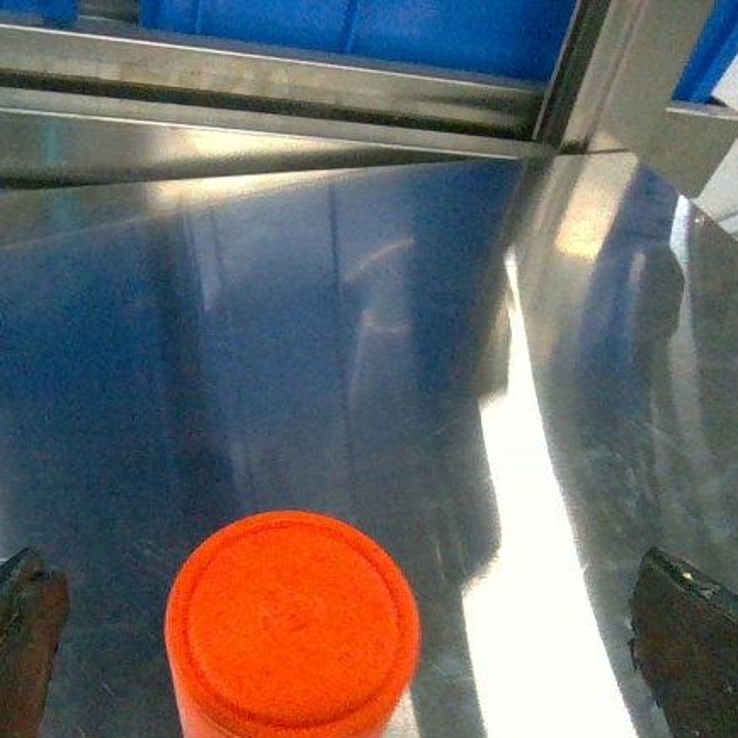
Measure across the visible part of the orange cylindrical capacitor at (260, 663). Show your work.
Physical size: about 4.3 cm
Opposite edges: (169, 663), (415, 663)
Size in pixels = 415 - 169 = 246 px
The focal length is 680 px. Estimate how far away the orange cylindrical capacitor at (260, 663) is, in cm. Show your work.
Depth = focal length * physical size / size in pixels = 680 * 4.3 / 246 = 11.9 cm
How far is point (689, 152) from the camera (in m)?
0.55
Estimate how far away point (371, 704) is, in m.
0.11
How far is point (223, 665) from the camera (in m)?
0.12
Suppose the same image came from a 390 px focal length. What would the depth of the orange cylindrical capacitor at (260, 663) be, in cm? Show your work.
Depth = focal length * physical size / size in pixels = 390 * 4.3 / 246 = 6.8 cm
